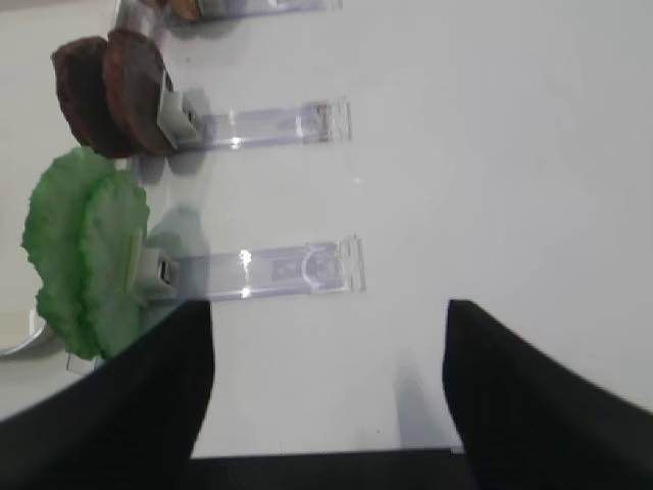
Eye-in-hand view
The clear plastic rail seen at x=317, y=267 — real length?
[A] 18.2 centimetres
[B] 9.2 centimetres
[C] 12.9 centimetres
C
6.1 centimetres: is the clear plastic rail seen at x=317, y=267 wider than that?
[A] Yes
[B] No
B
